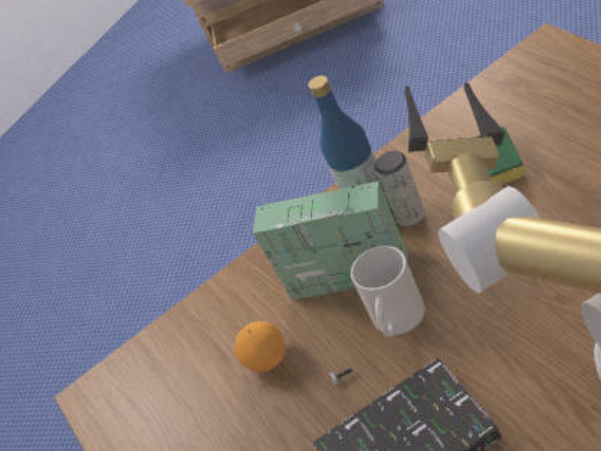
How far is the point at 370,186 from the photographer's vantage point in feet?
4.298

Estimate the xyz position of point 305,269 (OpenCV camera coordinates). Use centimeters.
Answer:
(0.8, 7.1, 138.4)

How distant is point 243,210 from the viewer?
270.5cm

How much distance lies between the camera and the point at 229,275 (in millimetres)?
1541

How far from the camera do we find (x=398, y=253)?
4.196ft

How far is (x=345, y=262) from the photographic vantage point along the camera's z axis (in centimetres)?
136.4

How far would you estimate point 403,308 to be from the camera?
1.277m

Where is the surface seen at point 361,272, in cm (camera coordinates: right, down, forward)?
(9.3, 7.1, 131.0)

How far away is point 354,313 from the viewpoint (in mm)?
1375

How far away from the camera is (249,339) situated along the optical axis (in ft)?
4.326

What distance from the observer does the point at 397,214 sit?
144.6cm

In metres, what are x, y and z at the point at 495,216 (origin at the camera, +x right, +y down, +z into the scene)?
(0.243, -0.012, 1.064)
